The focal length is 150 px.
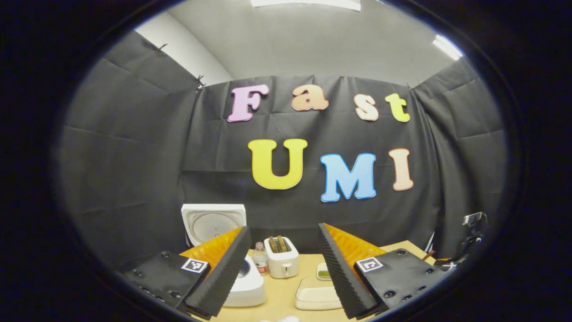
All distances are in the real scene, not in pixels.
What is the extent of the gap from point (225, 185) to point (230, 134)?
0.42 metres

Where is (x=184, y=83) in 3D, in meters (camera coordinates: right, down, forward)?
(-0.890, -0.786, 0.933)

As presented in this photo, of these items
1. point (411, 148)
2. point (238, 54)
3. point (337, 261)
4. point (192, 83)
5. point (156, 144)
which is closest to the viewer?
point (337, 261)

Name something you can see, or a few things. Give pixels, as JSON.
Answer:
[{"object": "shallow white dish", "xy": [317, 295]}, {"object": "white rice cooker", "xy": [249, 285]}]

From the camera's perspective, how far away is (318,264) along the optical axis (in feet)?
2.14

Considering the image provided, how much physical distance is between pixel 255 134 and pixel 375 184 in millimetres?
903

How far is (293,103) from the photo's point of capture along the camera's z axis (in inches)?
40.30

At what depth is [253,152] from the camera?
0.96m

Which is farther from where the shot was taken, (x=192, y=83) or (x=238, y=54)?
(x=238, y=54)

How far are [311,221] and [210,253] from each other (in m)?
0.91

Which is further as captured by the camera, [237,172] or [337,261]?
[237,172]

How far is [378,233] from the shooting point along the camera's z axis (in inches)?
32.32

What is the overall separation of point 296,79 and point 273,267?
144.7cm

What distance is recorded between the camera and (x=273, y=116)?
1018 mm

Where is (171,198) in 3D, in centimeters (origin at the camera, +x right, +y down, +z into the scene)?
(-82.1, 30.1, 81.4)

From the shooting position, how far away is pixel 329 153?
0.93 metres

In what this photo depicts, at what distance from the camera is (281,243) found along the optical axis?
63.0cm

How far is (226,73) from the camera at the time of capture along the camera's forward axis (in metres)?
2.46
